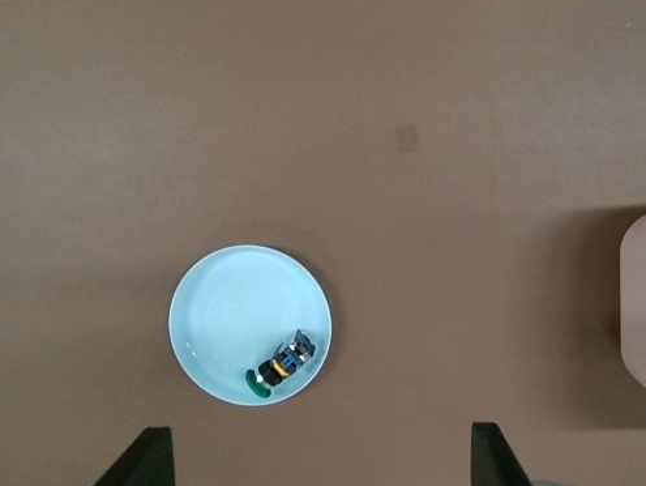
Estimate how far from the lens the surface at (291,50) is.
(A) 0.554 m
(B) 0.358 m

(A)

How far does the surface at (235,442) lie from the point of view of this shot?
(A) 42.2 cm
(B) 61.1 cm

(B)

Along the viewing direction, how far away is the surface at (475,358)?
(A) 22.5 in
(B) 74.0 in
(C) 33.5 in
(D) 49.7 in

(A)

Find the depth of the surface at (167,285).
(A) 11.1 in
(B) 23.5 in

(B)

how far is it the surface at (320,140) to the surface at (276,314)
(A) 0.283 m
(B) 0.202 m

(B)

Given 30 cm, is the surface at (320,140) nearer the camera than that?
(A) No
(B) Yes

(A)

